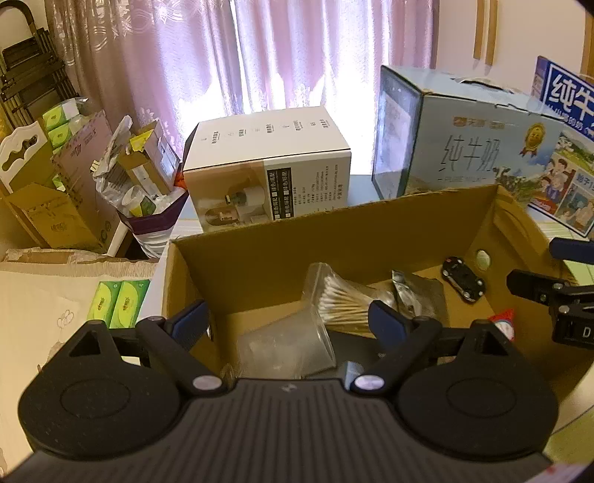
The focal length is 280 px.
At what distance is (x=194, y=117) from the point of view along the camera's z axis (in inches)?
47.04

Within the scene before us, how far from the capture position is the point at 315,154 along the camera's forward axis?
0.273 meters

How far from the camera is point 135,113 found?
115.0 centimetres

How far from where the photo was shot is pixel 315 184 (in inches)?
11.71

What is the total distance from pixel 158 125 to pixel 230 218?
2.243ft

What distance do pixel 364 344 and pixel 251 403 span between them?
0.190 meters

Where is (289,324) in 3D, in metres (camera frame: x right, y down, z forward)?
(0.000, 0.069, 0.209)

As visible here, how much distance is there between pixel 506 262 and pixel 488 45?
696 mm

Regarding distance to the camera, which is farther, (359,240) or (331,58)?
(331,58)

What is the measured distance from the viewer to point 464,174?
0.955 feet

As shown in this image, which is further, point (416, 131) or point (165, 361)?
point (416, 131)

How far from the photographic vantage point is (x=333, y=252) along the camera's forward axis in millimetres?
249

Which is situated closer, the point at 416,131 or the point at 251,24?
the point at 416,131

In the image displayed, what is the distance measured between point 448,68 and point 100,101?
164.5cm

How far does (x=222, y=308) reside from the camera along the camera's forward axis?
0.281 metres

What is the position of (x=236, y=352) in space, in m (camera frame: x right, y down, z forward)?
(-0.055, 0.120, 0.264)

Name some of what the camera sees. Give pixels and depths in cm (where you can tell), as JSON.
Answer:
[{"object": "white product box", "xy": [267, 174], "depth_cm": 28.0}, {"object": "clear plastic cup", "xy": [286, 345]}, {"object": "open cardboard box", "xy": [334, 237], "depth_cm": 23.6}, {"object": "foil pouch", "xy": [415, 293], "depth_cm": 23.7}, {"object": "black toy car", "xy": [462, 284], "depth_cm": 27.8}, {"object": "blue milk carton", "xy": [460, 148], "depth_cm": 26.3}]

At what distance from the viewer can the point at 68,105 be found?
0.721 meters
